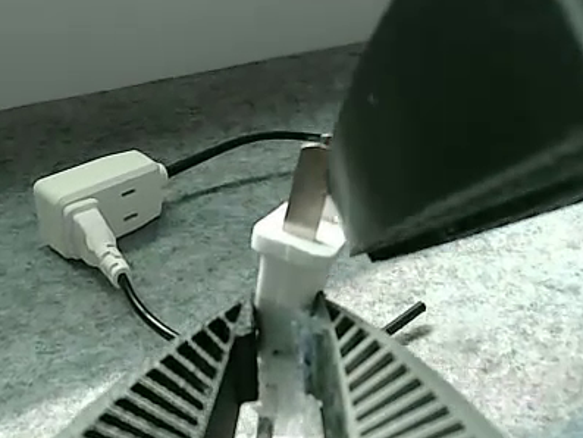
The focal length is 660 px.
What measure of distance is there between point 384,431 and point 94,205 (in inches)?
7.33

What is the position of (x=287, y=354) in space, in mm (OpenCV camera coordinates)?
(-1, 27, 132)

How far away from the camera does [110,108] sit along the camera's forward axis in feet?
1.24

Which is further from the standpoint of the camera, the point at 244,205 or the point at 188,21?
the point at 188,21

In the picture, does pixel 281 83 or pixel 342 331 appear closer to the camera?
pixel 342 331

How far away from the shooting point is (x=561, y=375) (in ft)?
0.72

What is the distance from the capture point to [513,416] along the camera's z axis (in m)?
0.20

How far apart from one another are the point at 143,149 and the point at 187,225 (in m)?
0.07

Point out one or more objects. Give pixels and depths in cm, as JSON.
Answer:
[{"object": "white two-prong plug", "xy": [294, 257], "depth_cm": 11.5}]

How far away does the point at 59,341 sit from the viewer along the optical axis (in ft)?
0.74

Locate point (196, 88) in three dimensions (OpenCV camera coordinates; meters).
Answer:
(-0.058, -0.079, 0.405)

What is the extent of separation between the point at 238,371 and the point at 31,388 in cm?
11.8

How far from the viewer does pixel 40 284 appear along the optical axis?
0.823 feet

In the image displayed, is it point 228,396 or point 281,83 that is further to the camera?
point 281,83

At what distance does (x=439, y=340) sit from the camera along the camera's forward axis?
0.754ft

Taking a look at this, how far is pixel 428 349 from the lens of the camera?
0.741 feet

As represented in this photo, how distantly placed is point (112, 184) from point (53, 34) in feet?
0.53

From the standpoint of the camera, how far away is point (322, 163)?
109mm
